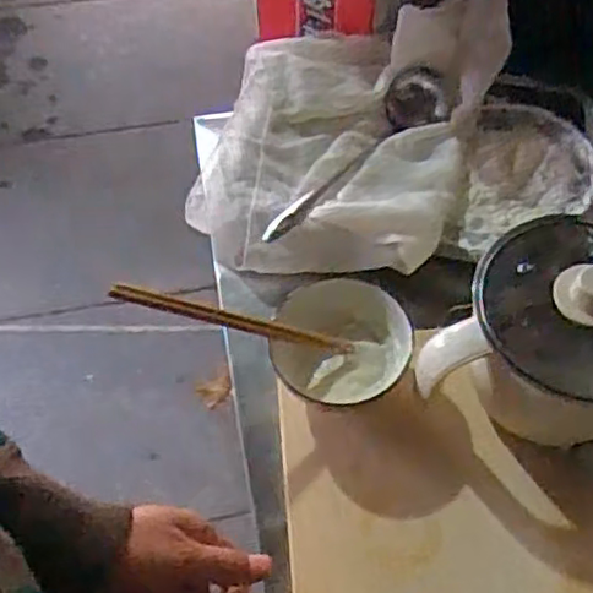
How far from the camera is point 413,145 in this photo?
0.816m

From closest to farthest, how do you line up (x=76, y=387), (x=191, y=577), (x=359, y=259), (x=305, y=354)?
(x=191, y=577) → (x=305, y=354) → (x=359, y=259) → (x=76, y=387)

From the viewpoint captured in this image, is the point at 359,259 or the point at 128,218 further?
the point at 128,218

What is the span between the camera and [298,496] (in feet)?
2.108

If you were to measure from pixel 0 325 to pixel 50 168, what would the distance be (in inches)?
14.22

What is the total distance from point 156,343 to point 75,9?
98.8cm

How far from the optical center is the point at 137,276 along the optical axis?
1640mm

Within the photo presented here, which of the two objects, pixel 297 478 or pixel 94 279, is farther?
pixel 94 279

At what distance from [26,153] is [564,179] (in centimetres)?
131.9

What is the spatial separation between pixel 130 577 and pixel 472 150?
556 millimetres

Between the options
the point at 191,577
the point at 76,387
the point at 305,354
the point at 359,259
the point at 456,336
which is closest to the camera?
the point at 191,577

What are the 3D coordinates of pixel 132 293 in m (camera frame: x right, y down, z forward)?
(-0.127, -0.002, 0.621)

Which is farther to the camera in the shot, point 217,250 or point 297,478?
point 217,250

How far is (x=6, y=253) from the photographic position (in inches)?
66.04

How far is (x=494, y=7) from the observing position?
811 millimetres

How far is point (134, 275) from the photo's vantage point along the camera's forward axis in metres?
1.638

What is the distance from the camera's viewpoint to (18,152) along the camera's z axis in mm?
1761

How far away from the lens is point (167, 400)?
1.511 m

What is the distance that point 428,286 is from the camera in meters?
0.776

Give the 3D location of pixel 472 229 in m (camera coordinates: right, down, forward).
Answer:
(0.176, -0.066, 0.782)

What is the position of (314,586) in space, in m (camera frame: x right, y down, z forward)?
(0.014, 0.231, 0.624)

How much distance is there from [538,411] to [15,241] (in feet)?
4.343

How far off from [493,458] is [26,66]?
1.573m
